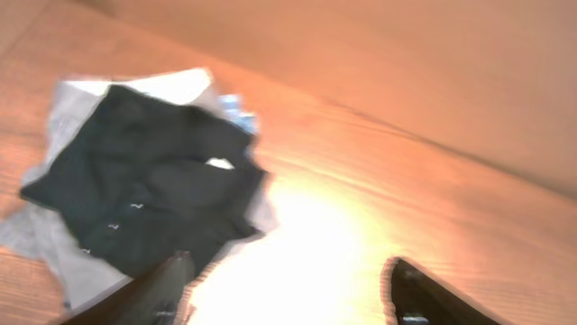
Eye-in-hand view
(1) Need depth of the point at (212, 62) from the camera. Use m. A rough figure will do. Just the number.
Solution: 0.56
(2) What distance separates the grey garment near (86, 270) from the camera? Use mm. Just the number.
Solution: 328
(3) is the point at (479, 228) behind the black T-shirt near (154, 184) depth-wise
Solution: Yes
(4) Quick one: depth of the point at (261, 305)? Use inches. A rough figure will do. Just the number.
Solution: 17
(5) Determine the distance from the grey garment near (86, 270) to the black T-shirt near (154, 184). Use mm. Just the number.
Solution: 125
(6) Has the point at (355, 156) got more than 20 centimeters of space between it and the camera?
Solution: Yes
